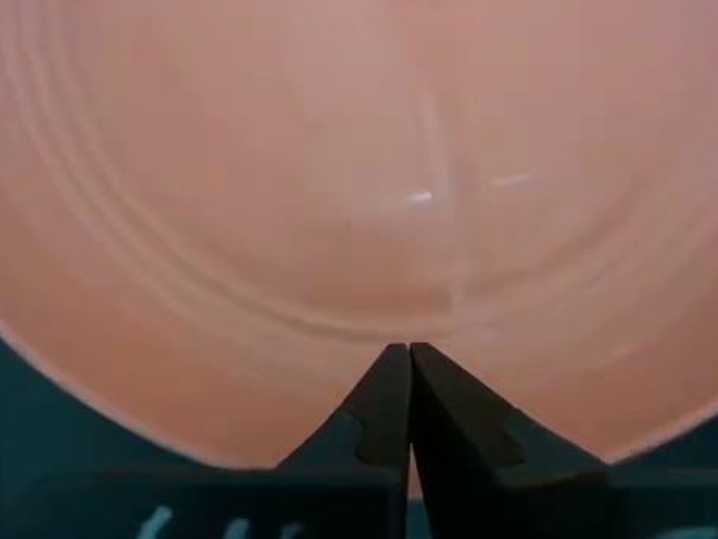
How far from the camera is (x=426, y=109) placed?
0.440 ft

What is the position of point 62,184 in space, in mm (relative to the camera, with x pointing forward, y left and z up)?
(127, 75, 21)

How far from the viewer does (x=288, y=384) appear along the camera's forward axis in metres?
0.13

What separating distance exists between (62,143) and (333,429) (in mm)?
109

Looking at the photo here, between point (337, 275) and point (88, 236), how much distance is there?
63mm

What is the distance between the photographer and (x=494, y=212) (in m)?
0.14

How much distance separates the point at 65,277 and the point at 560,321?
4.87 inches

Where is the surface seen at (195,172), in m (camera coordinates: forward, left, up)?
(0.133, 0.043, 0.026)

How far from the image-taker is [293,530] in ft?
0.12

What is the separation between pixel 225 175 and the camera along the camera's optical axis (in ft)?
0.44

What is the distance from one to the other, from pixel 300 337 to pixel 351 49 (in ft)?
0.25

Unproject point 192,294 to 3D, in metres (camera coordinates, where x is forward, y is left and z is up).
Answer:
(0.131, 0.043, -0.007)

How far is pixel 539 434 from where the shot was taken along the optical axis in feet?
0.21

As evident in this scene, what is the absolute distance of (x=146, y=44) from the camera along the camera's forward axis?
0.13m

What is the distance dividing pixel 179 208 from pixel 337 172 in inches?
1.67

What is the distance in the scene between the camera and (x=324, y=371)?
130mm

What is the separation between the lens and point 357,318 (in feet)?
0.44

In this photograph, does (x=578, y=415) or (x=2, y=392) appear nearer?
(x=578, y=415)

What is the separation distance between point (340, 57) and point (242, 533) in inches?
4.83
